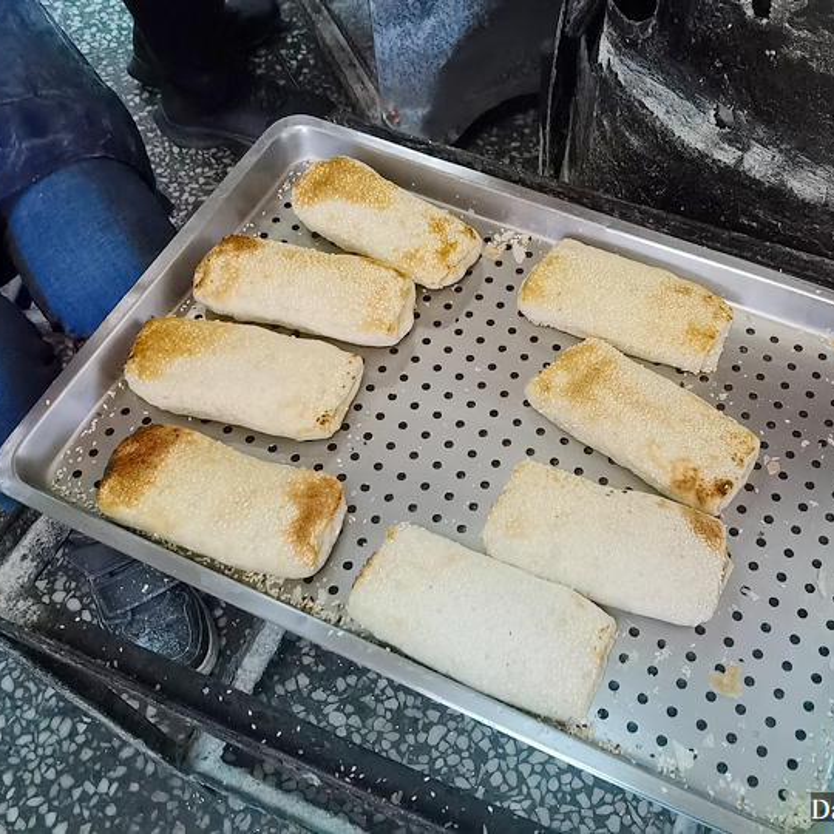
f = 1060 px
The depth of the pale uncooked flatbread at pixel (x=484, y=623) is 57.4 cm.
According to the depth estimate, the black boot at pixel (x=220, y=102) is 122.0 cm from the camera.
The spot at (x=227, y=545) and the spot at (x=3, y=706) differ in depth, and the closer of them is the spot at (x=227, y=545).
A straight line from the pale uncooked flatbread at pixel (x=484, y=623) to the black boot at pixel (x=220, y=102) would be 85.9 cm long.
